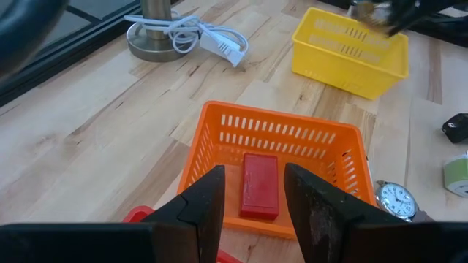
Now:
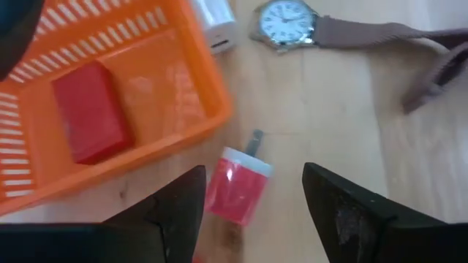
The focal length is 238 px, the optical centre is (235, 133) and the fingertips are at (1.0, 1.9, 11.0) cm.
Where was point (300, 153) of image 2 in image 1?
out of view
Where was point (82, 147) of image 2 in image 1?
[249, 203]
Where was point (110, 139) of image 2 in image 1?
[267, 209]
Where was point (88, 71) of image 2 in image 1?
[269, 159]
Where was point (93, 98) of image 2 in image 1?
[270, 178]
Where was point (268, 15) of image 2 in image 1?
[386, 190]
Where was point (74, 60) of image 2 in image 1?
[264, 148]
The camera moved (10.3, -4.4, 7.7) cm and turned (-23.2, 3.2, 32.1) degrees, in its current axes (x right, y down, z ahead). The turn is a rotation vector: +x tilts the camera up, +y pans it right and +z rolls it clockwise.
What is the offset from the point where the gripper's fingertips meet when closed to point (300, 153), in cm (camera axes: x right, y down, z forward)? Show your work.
Same point in image 1: out of view, so can't triangulate
Depth by eye ~ 15.1 cm
Right of the camera = (x - centre x) * depth / focal length = (300 - 235) * 15.1 / 238 = 4.1 cm
Down from the camera = (y - centre y) * depth / focal length = (153 - 133) * 15.1 / 238 = 1.3 cm
From the fingertips = (right, down, depth) - fingertips = (4.1, 1.3, 15.1) - (1.0, 1.9, 11.0) = (3.1, -0.6, 4.1) cm
Between the fingers? no
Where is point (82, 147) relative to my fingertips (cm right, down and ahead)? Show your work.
Same point in image 1: (249, 203)
Lens distortion: small
Corrected for the turn = (249, 203) rotated by (23.2, -3.2, -32.1) degrees = (244, 95)
Shift in x = 244 - 82 = 162 px
Pixels from centre = 244 - 235 = 9 px
Depth = (focal length * move right - pixels from centre * move ahead) / shift = (238 * 10.3 - 9 * 7.7) / 162 = (2451.4 - 69.3) / 162 = 2382.1 / 162 = 14.7 cm
Right of the camera = (x - centre x) * depth / focal length = (82 - 235) * 14.7 / 238 = -9.4 cm
Down from the camera = (y - centre y) * depth / focal length = (147 - 133) * 14.7 / 238 = 0.9 cm
From the fingertips = (right, down, depth) - fingertips = (-9.4, 0.9, 14.7) - (1.0, 1.9, 11.0) = (-10.4, -1.0, 3.7) cm
Between the fingers? no
